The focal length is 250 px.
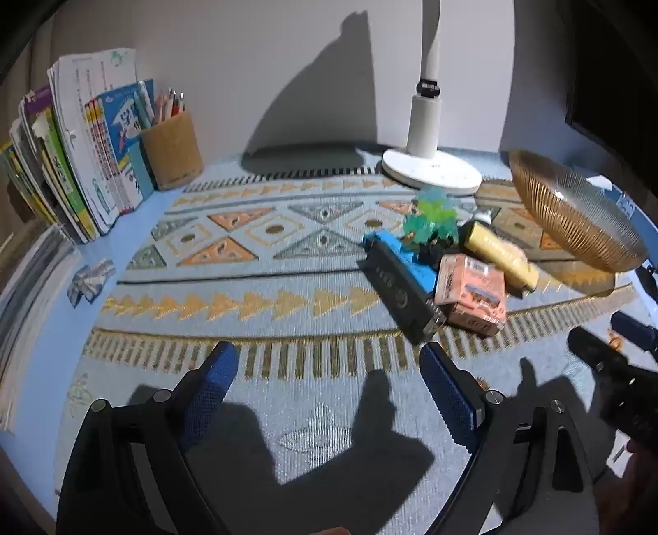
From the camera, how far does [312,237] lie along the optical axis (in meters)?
0.235

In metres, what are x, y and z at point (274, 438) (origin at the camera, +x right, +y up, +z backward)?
(-0.028, -0.088, -0.114)

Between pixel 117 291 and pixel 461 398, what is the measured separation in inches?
11.32

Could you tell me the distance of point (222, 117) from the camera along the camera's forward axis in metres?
0.355

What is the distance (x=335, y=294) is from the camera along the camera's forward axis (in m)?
0.186

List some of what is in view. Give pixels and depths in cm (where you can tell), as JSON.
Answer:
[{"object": "books", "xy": [78, 165]}, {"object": "pink box", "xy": [471, 294], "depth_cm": 15.1}, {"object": "white lamp", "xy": [428, 165], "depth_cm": 32.7}]

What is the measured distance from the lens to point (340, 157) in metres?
0.385

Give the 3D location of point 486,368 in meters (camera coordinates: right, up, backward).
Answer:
(0.106, -0.062, -0.135)

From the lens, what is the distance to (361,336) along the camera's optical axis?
15.9 centimetres

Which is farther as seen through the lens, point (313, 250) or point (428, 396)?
point (313, 250)

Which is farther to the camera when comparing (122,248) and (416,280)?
(122,248)

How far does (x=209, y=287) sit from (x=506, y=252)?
0.246 metres

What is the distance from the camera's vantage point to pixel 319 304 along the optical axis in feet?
0.588

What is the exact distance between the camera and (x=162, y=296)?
0.187 metres

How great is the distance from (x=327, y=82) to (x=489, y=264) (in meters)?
0.366

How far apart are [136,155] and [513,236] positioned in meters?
0.556

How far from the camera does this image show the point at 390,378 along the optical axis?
138 millimetres

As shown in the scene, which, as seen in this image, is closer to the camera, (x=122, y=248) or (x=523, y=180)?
(x=523, y=180)
